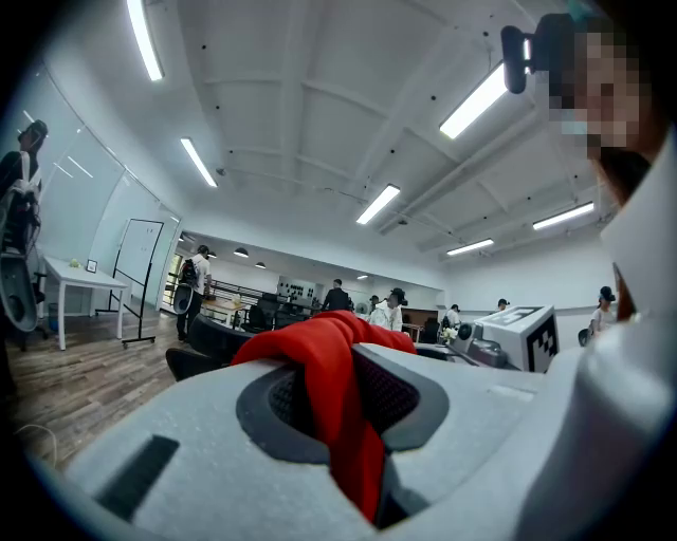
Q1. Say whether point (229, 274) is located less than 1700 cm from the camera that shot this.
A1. yep

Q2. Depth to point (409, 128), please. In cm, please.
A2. about 184.1 cm

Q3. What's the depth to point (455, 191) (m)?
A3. about 2.726 m

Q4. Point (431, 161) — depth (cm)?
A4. about 235.3 cm

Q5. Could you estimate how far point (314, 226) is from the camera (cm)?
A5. about 438.3 cm

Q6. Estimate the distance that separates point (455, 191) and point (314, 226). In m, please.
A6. about 3.556 m

